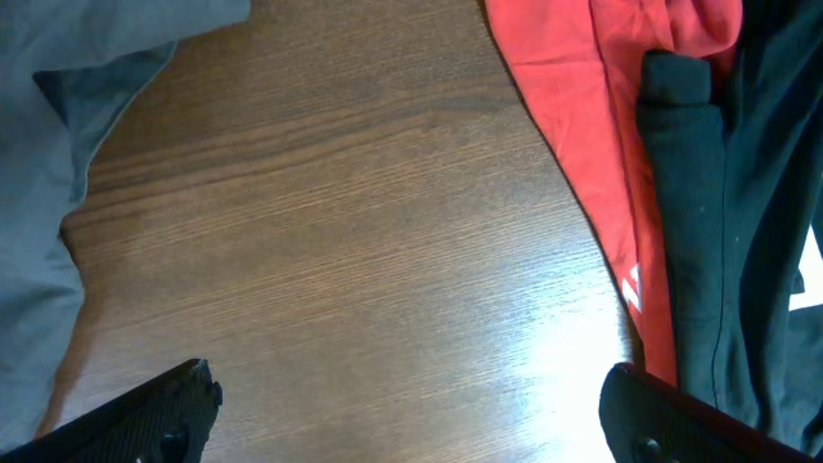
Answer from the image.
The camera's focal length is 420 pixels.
The orange garment at (572,43) — how far ahead of the fingertips along the approach axis?
A) 9.6 cm
B) 20.8 cm
B

Relative to where the hand is now, is the navy garment at (86,49) left or right?
A) left
B) right
A

how do i move the hand so it points straight at the orange garment at (572,43), left/right and up/down
A) right: 10.0 cm, up: 7.0 cm
B) right: 10.0 cm, down: 7.0 cm
C) left: 10.0 cm, down: 7.0 cm
D) left: 10.0 cm, up: 7.0 cm
A

How far back from the lens is the navy garment at (86,49)?
A) 44.5 cm
B) 24.0 cm
B

Check the wrist cam and decide if the hand goes up or down to aim at the navy garment at (86,49).
A) down
B) up
B

